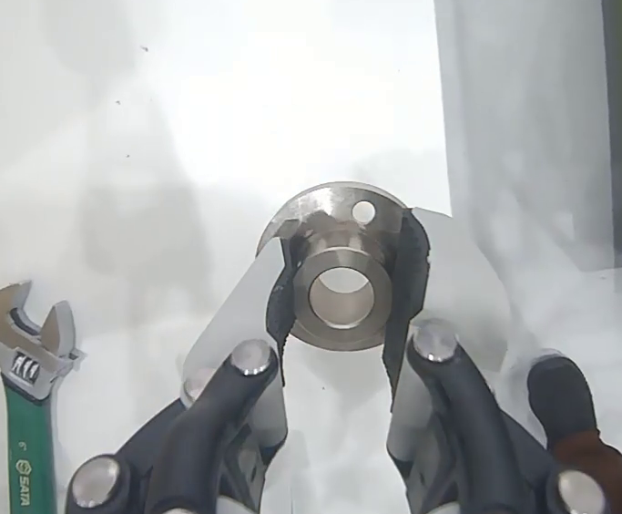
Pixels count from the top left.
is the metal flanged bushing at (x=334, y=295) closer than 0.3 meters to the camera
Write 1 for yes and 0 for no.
1
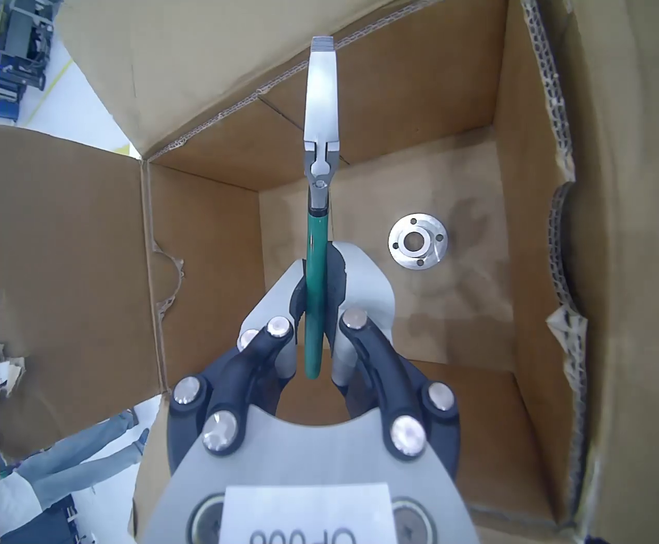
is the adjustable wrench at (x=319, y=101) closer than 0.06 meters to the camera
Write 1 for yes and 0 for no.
0
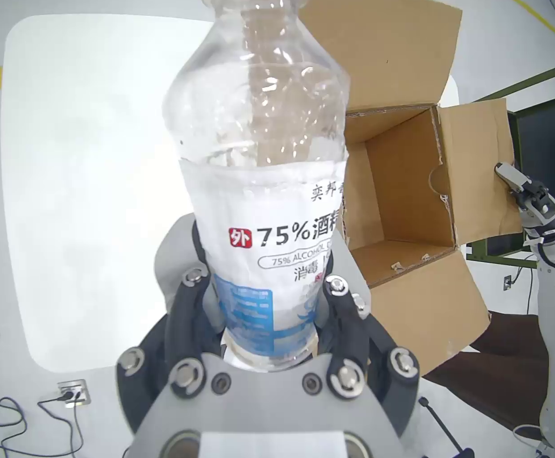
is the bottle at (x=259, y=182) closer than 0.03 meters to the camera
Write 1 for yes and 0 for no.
0
